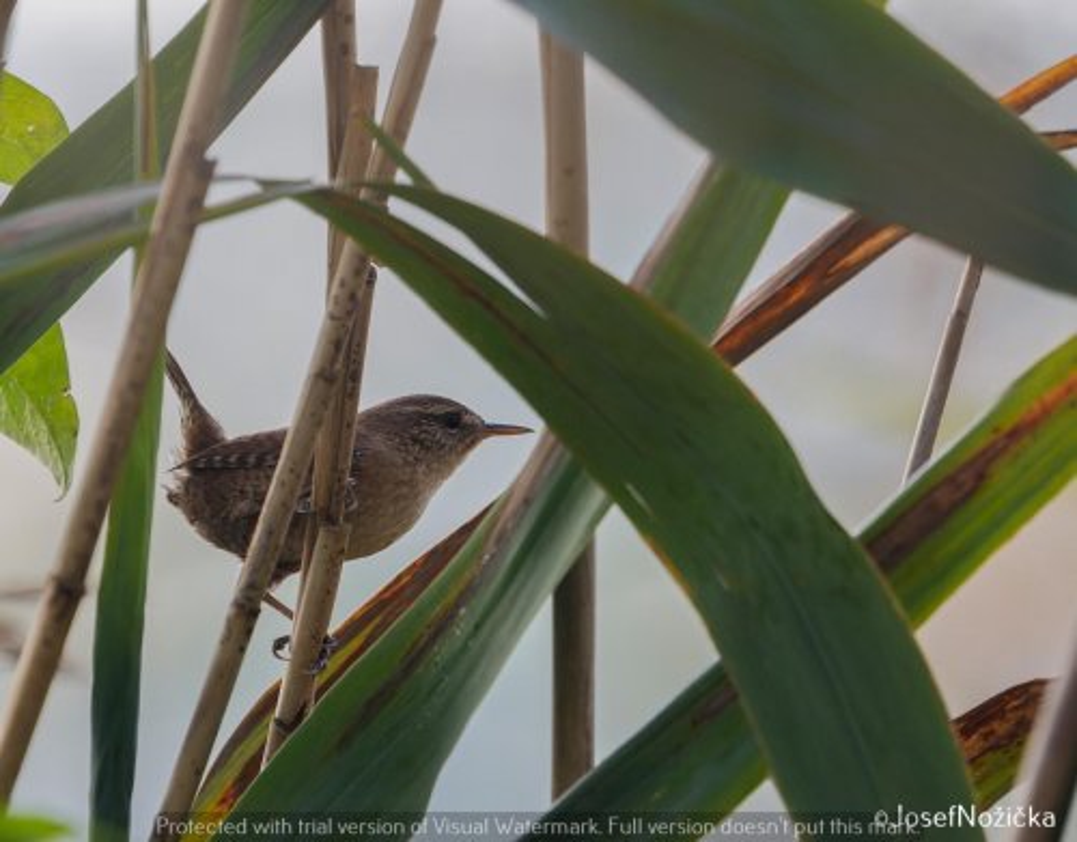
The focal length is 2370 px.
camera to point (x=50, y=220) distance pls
19 centimetres
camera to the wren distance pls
47 centimetres
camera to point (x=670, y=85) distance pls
19 centimetres
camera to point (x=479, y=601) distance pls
24 centimetres
